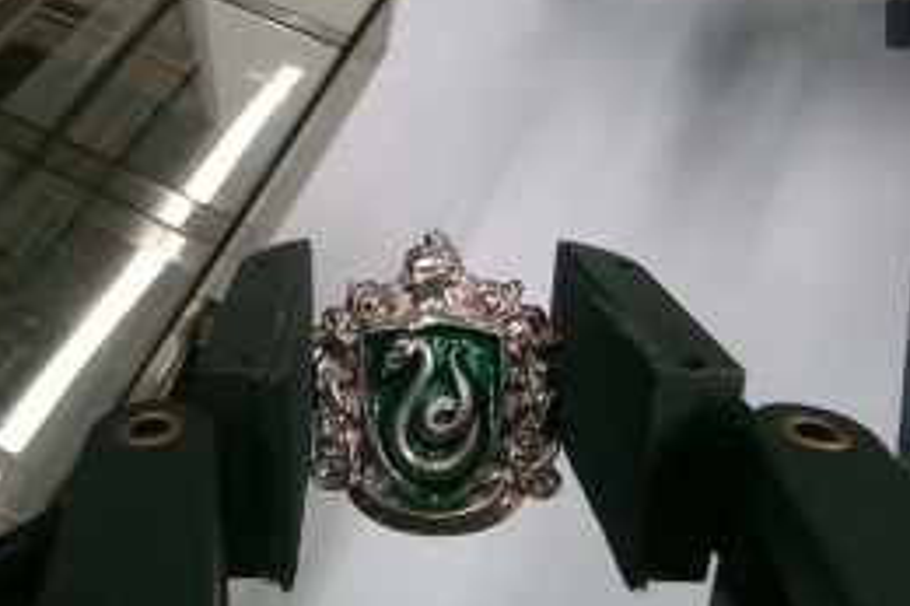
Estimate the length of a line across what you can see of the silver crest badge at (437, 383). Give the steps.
True size: about 2.6 cm
Edges: (316, 383), (547, 383)
Size in pixels = 547 - 316 = 231 px
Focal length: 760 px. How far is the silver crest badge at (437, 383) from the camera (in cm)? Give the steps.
Distance = focal length * true size / size in pixels = 760 * 2.6 / 231 = 8.6 cm
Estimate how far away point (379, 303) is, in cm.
8.6
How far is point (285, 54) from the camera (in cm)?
30.7
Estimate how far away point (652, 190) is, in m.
0.292
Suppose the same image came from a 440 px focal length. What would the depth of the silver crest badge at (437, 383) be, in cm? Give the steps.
Distance = focal length * true size / size in pixels = 440 * 2.6 / 231 = 5.0 cm
